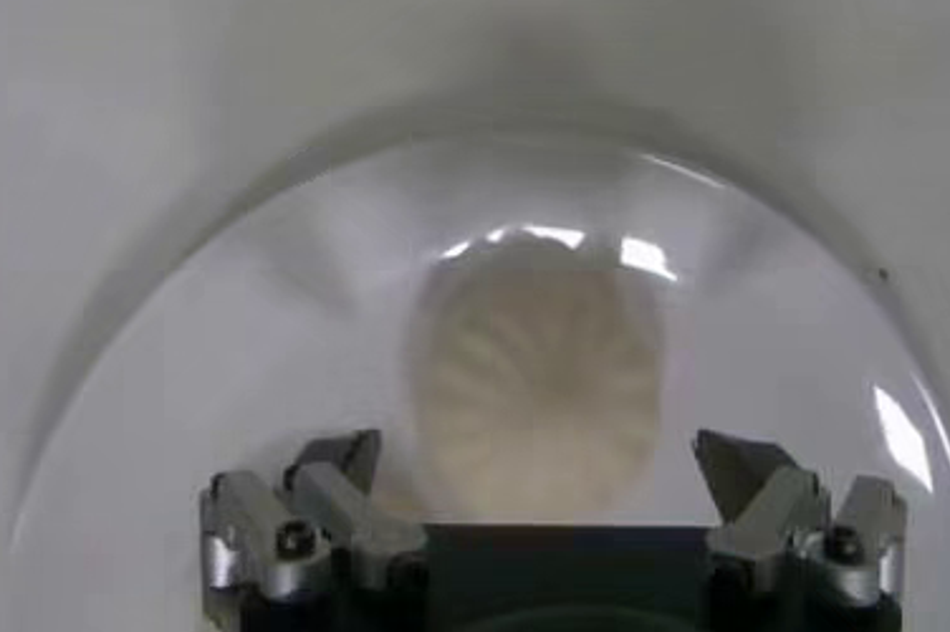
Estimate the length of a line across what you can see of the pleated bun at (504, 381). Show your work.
Real span ~ 8.3 cm
Endpoints: (415, 381), (660, 381)
Span in pixels = 660 - 415 = 245 px
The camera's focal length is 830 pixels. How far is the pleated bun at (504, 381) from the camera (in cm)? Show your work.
Depth = focal length * real span / span in pixels = 830 * 8.3 / 245 = 28.1 cm
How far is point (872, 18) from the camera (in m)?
0.30
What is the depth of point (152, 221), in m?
0.27
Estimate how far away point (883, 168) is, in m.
0.30
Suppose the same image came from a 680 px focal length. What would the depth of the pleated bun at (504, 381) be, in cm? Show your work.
Depth = focal length * real span / span in pixels = 680 * 8.3 / 245 = 23.0 cm
